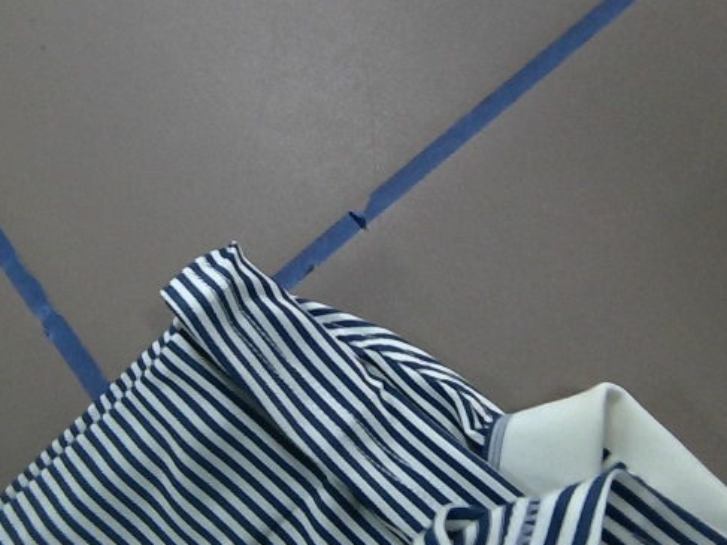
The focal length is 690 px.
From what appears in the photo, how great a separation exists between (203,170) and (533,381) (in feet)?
0.551

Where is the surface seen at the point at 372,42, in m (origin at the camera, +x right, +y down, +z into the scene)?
(0.004, -0.106, 0.321)

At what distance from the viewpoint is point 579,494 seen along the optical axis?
205mm

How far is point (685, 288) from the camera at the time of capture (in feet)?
0.869

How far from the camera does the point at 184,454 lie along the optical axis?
0.253 metres

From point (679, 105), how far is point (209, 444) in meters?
0.233

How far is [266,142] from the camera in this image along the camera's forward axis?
310mm

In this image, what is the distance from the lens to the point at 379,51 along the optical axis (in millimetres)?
319

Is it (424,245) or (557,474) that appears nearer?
(557,474)

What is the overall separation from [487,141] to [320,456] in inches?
5.83

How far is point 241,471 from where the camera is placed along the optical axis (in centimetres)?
25.1

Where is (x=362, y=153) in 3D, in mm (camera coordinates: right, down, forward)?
(-1, -52, 301)

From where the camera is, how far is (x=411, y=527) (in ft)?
0.749

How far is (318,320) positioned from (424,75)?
12.3 centimetres

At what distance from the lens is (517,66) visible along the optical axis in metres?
0.307

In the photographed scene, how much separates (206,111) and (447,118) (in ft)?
0.364

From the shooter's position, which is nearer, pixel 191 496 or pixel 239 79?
pixel 191 496

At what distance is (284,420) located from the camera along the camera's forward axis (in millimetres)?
249

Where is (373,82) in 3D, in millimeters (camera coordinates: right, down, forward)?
(5, -85, 313)

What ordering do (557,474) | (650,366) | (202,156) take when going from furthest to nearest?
(202,156), (650,366), (557,474)

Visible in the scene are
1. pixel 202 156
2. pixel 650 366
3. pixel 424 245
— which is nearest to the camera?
pixel 650 366

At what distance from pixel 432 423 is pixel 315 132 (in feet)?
0.459
